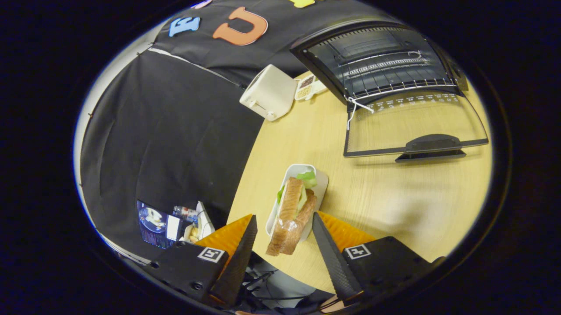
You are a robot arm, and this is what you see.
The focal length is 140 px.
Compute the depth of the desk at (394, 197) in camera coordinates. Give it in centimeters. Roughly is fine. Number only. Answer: 17
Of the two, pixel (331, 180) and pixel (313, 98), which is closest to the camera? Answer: pixel (331, 180)
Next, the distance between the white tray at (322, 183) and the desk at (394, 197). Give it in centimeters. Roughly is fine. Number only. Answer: 14
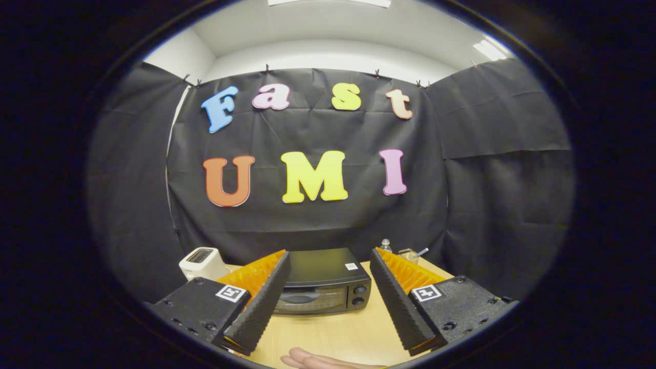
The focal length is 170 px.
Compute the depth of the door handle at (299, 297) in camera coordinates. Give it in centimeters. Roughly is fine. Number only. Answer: 32
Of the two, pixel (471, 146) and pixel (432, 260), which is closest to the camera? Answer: pixel (471, 146)
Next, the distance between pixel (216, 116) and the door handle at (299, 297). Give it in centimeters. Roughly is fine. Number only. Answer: 116
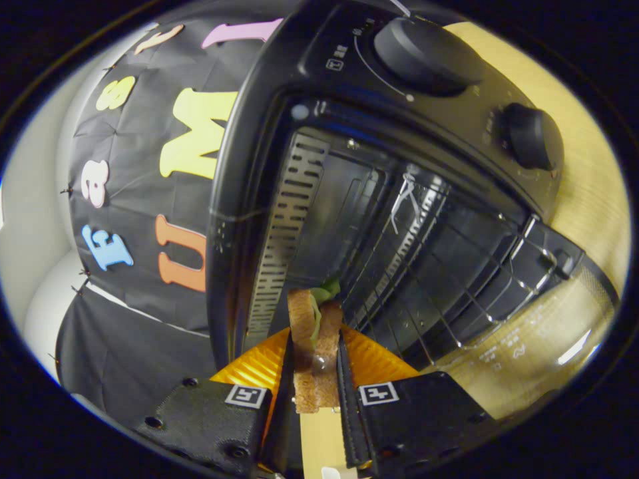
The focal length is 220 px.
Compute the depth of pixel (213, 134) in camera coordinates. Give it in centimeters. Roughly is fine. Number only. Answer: 50
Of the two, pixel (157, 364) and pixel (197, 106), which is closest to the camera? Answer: pixel (197, 106)
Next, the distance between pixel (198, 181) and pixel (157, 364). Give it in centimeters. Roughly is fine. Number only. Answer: 91
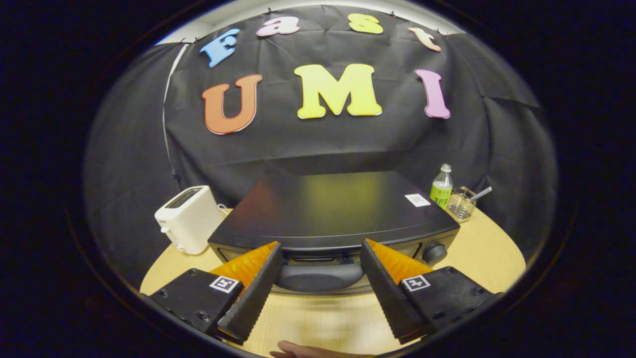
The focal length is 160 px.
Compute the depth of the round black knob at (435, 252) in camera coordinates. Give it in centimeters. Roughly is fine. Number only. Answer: 15
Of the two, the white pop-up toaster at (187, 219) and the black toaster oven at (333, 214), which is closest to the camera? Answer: black toaster oven
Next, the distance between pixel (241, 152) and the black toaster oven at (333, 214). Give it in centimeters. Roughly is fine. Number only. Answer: 57
